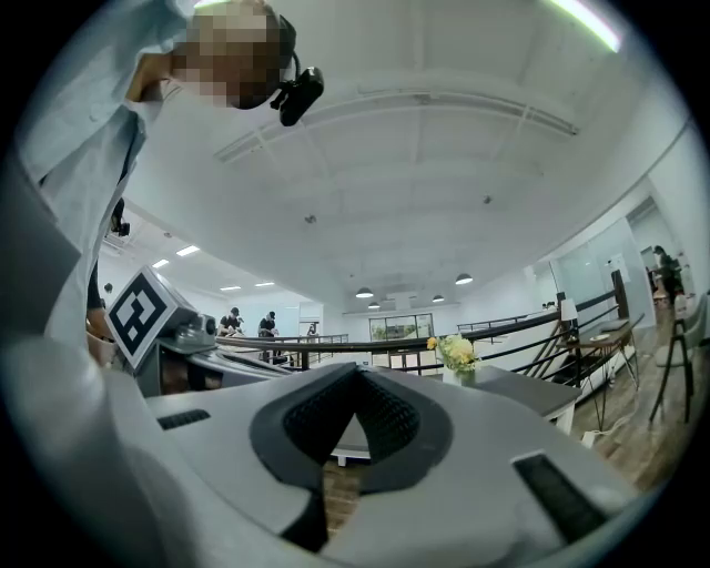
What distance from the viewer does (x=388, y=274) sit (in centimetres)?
623.3

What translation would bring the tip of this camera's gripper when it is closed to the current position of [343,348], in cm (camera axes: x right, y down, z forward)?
(-10.4, 52.0, 122.6)

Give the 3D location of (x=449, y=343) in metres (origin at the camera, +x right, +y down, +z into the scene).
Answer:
(0.358, 0.243, 0.572)

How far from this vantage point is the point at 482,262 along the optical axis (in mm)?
4663

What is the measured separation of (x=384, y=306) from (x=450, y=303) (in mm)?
2781

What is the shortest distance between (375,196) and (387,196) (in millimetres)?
246

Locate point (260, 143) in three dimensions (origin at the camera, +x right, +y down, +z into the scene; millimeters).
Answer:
(-1257, -1781, 1635)

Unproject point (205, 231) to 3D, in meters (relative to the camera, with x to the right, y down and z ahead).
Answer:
(-2.168, -0.703, 1.869)

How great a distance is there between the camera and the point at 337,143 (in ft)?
6.53

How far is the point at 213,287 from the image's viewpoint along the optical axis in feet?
16.96

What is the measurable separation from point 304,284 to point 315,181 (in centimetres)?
269.4

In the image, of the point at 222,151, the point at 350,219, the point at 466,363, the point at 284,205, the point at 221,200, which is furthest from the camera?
the point at 350,219

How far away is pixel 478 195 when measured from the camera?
9.541ft

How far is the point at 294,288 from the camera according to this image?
161.81 inches

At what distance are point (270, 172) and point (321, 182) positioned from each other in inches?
34.57

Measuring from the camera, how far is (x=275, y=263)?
3.38 metres

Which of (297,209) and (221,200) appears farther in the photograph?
(297,209)

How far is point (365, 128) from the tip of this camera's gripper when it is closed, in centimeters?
269.2

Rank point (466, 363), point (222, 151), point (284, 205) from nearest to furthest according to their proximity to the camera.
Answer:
1. point (466, 363)
2. point (222, 151)
3. point (284, 205)

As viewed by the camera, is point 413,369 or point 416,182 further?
point 416,182

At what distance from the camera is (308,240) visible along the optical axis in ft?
14.12

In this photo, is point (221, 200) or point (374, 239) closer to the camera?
point (221, 200)

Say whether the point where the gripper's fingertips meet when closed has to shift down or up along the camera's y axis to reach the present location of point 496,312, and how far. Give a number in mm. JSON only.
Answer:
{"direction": "down", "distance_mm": 956}

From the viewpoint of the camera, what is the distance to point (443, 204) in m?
3.25

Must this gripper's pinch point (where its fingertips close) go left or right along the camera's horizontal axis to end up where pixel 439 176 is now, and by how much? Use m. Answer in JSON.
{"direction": "right", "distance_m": 1.517}

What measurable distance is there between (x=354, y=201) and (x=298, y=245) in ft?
5.79

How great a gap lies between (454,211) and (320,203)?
302.8cm
